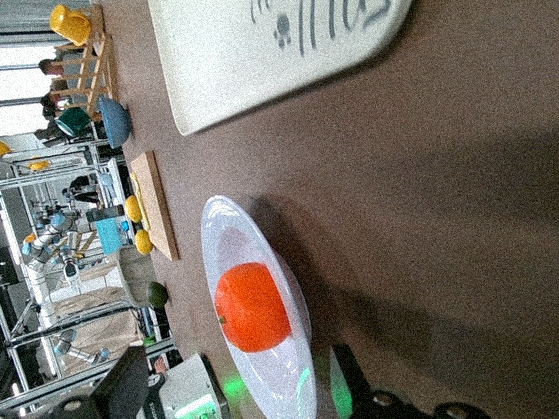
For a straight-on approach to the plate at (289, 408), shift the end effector 3.5 centimetres right and 11.3 centimetres down.
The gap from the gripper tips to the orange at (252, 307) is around 10.9 centimetres.
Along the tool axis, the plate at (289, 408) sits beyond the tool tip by 12.6 centimetres.
